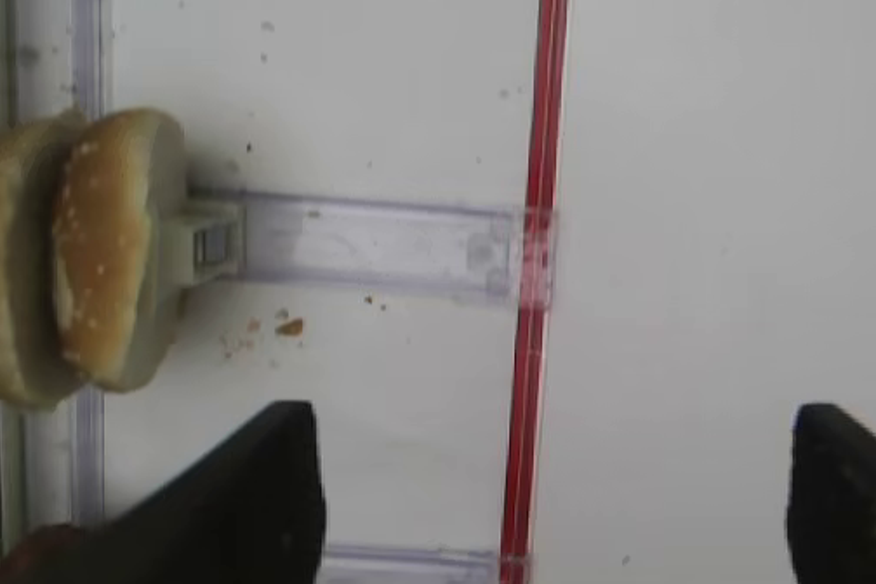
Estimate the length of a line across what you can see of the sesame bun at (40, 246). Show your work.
Actual size ≈ 8.2 cm
Edge pixels: (40, 120), (40, 407)
Size in the image = 407 − 120 = 287 px
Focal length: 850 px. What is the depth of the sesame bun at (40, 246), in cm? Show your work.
Depth = focal length × actual size / size in the image = 850 × 8.2 / 287 = 24.3 cm
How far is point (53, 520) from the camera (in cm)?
33.2
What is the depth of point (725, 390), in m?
0.328
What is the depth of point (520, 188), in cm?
31.5
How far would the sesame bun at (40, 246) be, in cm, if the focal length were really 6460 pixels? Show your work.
Depth = focal length × actual size / size in the image = 6460 × 8.2 / 287 = 184.6 cm
